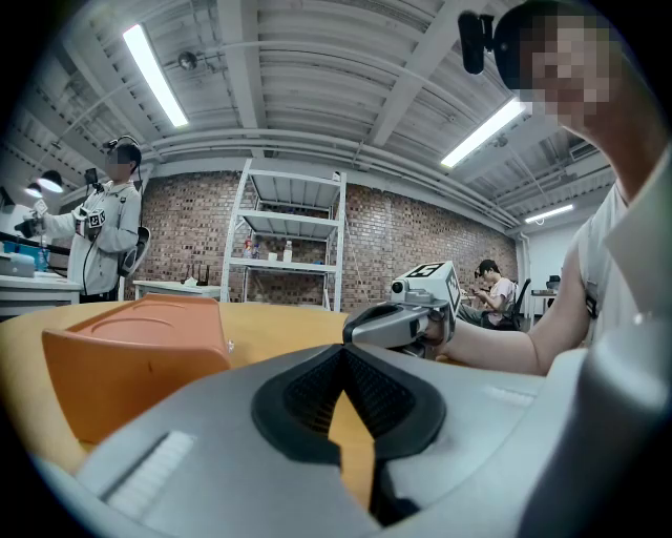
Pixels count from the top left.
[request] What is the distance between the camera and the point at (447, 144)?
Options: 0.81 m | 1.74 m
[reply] 1.74 m
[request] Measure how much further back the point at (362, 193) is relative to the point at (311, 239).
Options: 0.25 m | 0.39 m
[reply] 0.39 m
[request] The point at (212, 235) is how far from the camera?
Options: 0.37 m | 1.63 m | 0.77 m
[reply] 1.63 m
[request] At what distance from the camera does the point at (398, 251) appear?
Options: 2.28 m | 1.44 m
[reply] 2.28 m
